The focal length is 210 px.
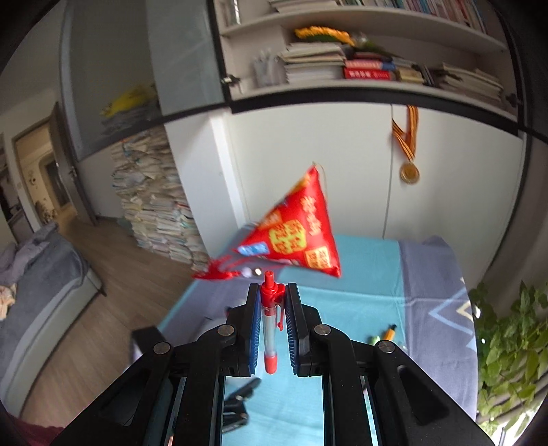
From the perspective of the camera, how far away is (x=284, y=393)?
0.23 meters

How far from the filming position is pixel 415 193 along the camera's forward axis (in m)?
0.54

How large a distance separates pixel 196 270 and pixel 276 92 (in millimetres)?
1093

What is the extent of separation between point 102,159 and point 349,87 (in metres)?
2.41

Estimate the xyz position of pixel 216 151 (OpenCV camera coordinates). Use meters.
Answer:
(-0.188, -0.280, 0.652)

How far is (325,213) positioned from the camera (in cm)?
38.7

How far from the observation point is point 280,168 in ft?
2.21

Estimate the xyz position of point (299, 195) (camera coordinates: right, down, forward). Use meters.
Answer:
(0.049, -0.070, 0.374)

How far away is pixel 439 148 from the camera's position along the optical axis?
0.43 m

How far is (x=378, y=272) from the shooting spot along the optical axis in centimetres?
38.4

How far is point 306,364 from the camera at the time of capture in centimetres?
6.6

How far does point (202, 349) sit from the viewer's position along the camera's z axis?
0.07 m

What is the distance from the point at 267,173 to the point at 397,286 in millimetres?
540

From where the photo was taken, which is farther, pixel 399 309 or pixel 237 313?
pixel 399 309

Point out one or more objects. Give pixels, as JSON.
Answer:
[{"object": "red-grip clear pen", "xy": [270, 319]}]

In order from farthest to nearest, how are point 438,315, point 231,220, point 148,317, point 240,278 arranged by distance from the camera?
point 148,317, point 231,220, point 240,278, point 438,315

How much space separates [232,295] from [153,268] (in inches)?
47.71

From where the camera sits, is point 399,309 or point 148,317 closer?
point 399,309
